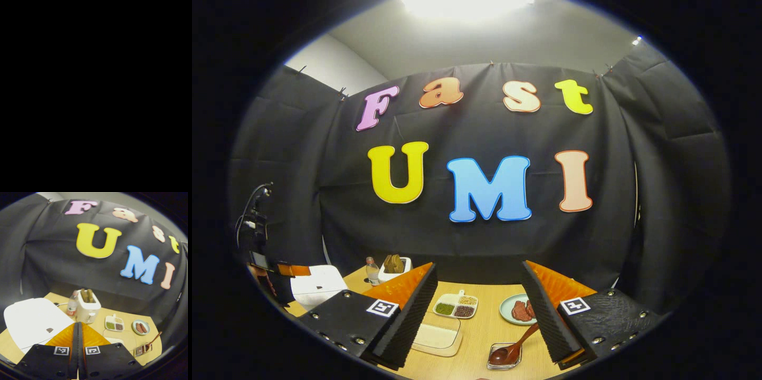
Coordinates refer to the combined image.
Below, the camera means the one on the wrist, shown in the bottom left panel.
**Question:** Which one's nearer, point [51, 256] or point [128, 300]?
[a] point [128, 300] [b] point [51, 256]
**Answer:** b

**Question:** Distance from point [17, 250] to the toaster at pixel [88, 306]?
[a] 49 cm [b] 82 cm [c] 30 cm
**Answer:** b

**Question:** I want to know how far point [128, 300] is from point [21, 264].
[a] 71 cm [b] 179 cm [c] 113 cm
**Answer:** c

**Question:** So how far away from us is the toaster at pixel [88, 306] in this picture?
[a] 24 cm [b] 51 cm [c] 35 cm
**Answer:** b

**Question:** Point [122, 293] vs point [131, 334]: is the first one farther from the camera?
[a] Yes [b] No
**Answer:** a

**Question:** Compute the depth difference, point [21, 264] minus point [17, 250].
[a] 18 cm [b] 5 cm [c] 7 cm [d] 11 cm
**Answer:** d

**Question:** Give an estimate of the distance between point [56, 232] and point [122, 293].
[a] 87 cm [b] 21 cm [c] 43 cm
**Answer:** a

